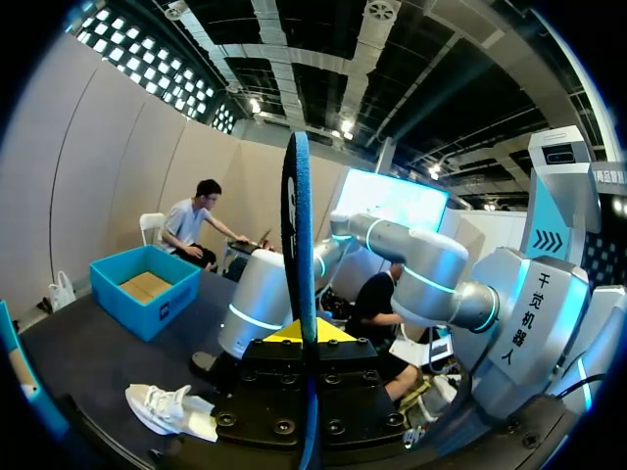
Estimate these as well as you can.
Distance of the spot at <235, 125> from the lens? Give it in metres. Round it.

Estimated at 6.04 m.

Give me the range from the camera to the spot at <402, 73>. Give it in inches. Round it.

I'd estimate 107 in.

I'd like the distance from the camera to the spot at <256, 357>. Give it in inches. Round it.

Looks like 3 in.

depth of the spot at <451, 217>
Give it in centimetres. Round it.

Estimated at 213 cm.

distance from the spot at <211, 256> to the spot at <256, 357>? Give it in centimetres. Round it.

Roughly 213 cm.

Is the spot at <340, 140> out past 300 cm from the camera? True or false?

True.

